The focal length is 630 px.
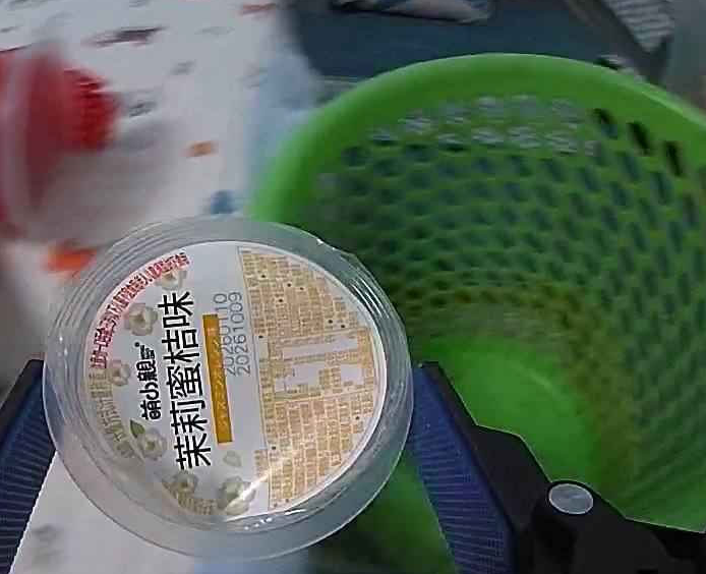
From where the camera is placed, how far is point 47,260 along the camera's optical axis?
25.0 centimetres

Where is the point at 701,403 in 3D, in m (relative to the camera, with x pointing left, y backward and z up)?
(-0.194, -0.304, -0.068)

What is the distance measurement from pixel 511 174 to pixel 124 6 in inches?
12.06

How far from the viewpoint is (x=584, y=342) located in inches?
16.90

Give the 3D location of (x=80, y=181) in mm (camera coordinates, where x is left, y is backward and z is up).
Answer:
(132, -283, 50)

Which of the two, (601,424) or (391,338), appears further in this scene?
(601,424)

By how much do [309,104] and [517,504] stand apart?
29.7cm

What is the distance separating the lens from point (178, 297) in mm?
115

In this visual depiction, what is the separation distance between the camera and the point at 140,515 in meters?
0.098

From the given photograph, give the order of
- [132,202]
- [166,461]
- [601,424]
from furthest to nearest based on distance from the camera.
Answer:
[601,424] → [132,202] → [166,461]

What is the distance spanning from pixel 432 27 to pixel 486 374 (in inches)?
28.10

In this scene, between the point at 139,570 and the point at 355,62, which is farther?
the point at 355,62

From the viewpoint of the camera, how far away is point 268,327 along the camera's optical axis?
118 mm

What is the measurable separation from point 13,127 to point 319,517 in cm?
18.1

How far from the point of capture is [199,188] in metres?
0.273

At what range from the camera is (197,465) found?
4.12 inches

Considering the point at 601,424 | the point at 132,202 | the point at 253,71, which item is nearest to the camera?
the point at 132,202

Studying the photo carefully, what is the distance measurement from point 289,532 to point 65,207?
0.222 meters

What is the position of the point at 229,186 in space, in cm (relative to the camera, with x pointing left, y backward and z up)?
(5.5, -27.3, 4.4)

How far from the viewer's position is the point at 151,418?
105 mm

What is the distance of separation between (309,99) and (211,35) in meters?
0.090

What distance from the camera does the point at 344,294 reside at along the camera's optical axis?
0.407ft

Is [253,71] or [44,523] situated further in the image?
[253,71]
